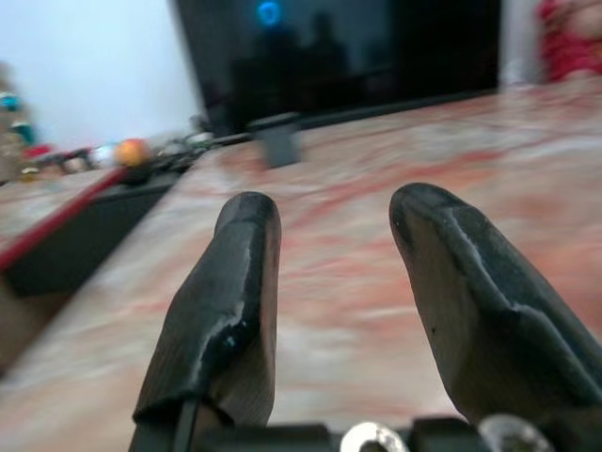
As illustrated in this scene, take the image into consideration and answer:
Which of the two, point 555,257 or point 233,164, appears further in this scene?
point 233,164

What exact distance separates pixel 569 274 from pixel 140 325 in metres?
0.311

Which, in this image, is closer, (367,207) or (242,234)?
(242,234)

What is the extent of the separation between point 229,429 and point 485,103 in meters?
0.866

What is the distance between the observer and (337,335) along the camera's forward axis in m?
0.243

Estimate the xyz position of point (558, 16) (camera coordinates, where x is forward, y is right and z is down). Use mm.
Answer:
(1210, 819, -654)

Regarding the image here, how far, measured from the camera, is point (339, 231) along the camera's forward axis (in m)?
0.377

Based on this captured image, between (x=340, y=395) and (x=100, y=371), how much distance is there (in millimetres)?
167

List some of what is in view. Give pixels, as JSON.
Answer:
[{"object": "dark screen", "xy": [339, 53]}]

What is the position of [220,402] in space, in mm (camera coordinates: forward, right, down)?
(64, -14, 30)

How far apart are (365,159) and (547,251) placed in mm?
332

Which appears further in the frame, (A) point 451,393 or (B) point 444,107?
(B) point 444,107

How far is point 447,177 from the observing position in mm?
447

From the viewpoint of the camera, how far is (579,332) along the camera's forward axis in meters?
0.063

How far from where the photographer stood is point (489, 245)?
0.066 m

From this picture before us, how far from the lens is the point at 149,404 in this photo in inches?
2.40

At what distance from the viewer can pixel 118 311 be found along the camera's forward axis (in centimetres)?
32.6

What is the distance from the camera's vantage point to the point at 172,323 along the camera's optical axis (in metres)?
0.067
